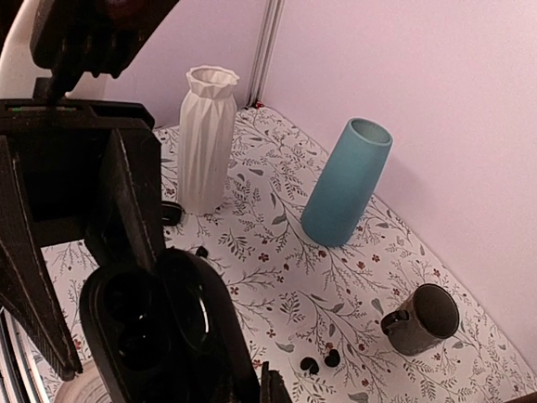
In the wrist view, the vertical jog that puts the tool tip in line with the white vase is 4.3 cm up.
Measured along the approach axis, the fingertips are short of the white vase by 35.6 cm.
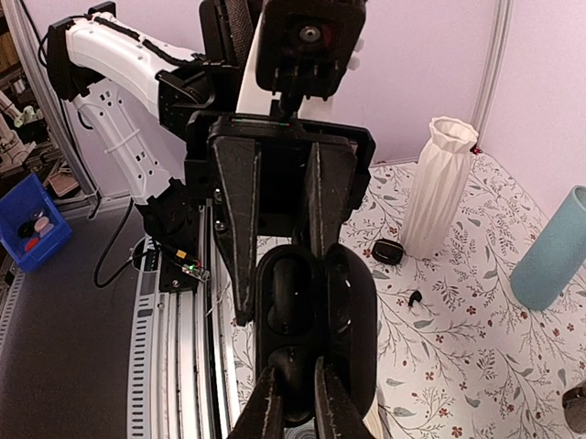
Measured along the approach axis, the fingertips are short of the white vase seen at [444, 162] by 31.1 cm.
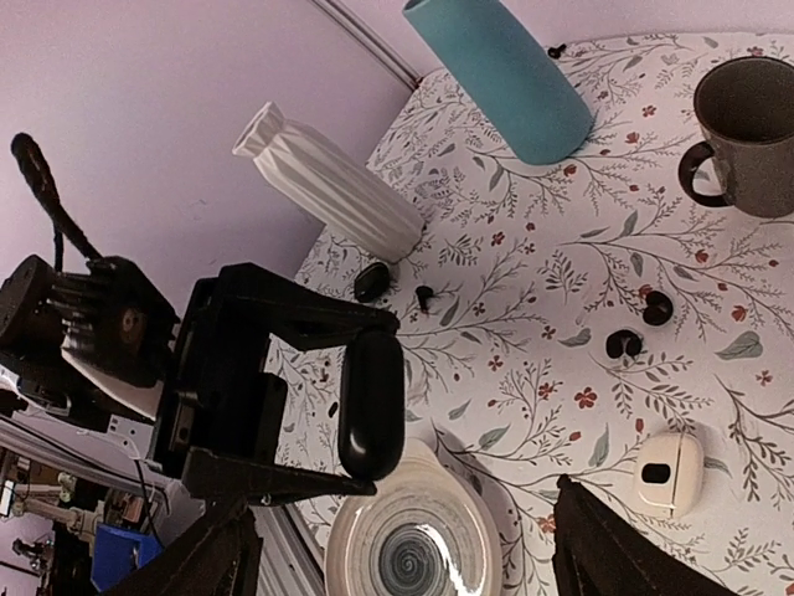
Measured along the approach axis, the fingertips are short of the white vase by 37.4 cm.
